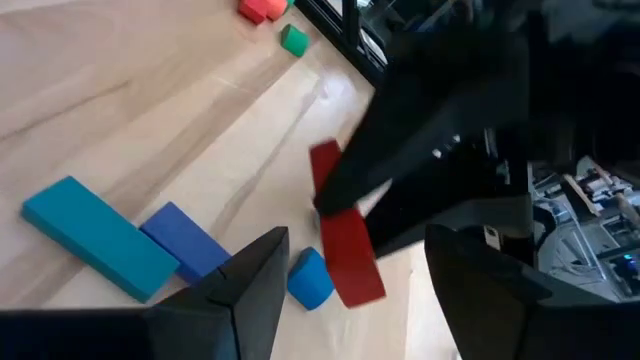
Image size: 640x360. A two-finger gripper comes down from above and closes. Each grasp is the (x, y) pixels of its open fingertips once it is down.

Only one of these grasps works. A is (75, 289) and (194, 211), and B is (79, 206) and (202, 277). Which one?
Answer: A

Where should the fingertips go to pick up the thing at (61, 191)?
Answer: [[76, 286], [175, 196]]

